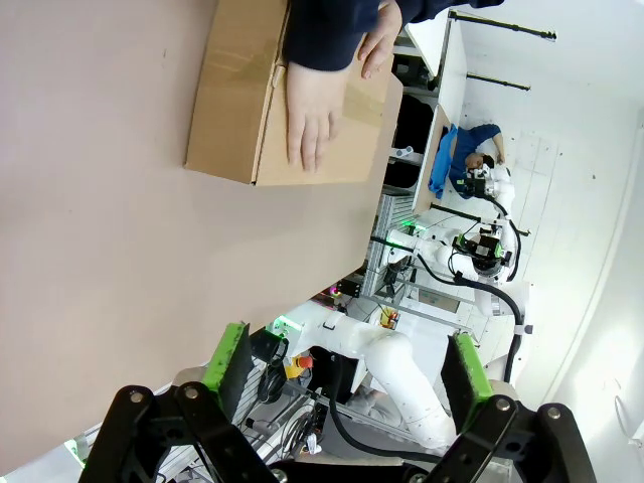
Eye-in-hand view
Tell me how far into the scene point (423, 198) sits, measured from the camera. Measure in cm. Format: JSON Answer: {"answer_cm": 196.2}
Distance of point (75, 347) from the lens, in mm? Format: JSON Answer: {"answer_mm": 315}
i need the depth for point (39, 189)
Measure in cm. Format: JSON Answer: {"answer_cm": 24.4}
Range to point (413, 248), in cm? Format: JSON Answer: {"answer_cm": 213.6}
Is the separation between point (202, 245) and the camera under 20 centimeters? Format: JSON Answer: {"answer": false}
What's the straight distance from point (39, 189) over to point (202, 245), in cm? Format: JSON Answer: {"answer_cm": 24.6}
